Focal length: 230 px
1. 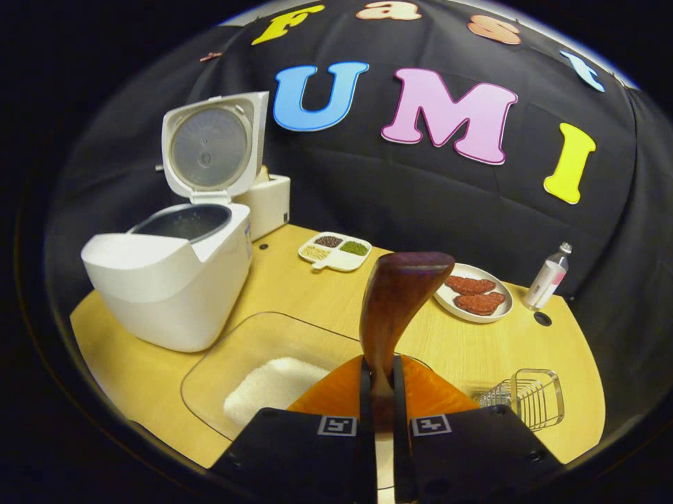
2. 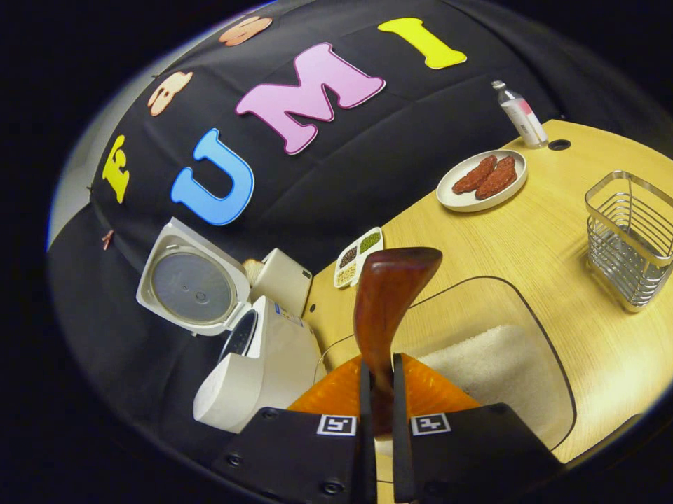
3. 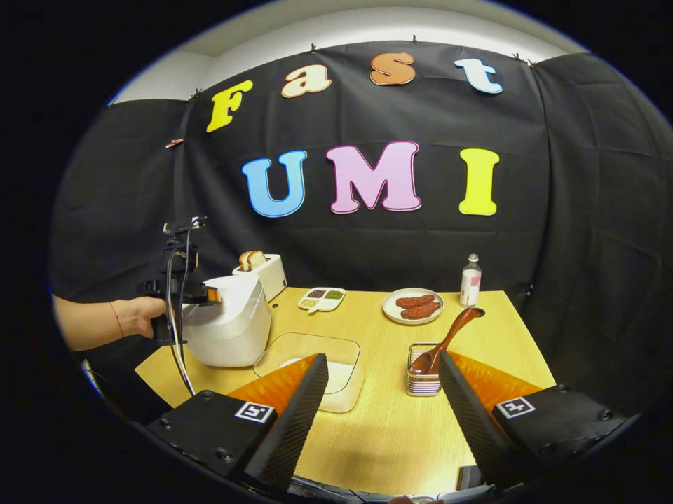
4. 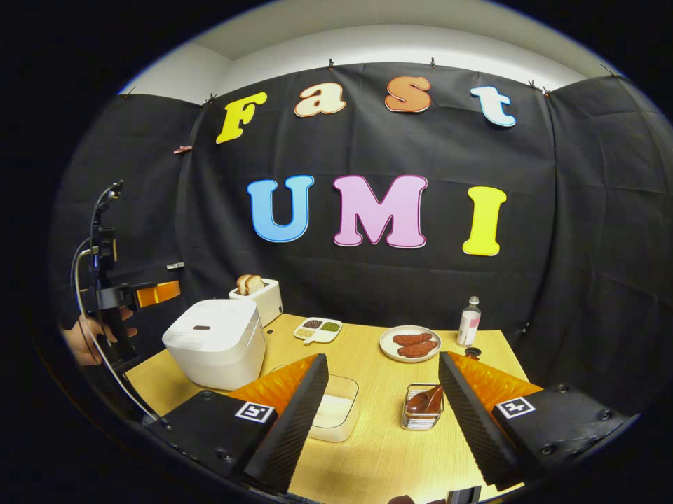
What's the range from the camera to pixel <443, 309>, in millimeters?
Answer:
Approximately 830mm
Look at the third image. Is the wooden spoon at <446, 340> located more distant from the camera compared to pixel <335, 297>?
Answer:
No
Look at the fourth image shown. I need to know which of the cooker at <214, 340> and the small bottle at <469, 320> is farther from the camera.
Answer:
The small bottle
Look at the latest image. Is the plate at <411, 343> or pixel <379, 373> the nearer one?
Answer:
Pixel <379, 373>
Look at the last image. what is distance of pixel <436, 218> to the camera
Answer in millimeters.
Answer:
Approximately 776mm
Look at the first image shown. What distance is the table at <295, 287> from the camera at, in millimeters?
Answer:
Approximately 426mm
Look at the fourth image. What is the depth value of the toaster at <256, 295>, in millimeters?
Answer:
Approximately 786mm
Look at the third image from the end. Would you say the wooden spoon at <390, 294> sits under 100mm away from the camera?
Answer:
Yes
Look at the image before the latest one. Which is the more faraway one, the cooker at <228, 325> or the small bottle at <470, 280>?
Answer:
The small bottle
